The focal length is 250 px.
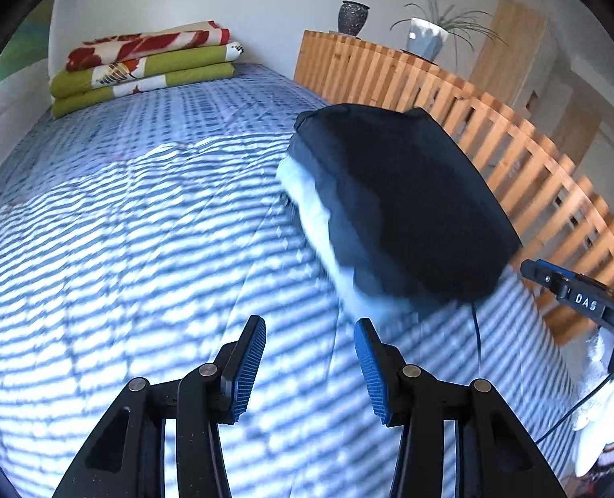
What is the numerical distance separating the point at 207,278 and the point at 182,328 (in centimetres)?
5.7

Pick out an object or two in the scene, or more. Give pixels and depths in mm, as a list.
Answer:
- striped bed (127, 244): 241 mm

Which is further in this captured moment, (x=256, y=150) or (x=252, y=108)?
(x=252, y=108)

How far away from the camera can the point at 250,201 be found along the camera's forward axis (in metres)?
0.318

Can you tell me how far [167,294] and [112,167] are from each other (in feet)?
1.017

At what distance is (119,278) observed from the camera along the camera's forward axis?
21.2 centimetres

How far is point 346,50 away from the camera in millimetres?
617

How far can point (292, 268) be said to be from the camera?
26.3 cm

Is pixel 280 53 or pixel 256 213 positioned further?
pixel 280 53

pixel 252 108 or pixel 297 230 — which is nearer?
pixel 297 230

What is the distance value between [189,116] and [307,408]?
63.6cm

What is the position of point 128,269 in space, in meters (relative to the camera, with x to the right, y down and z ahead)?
(-0.195, 0.021, 0.221)

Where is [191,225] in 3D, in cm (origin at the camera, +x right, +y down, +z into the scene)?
(-13.7, -2.9, 27.6)

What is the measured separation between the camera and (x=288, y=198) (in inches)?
13.12

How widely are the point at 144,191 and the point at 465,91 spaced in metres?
0.620

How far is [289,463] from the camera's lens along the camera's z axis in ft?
0.468

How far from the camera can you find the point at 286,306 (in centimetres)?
23.3

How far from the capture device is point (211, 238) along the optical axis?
0.269 metres
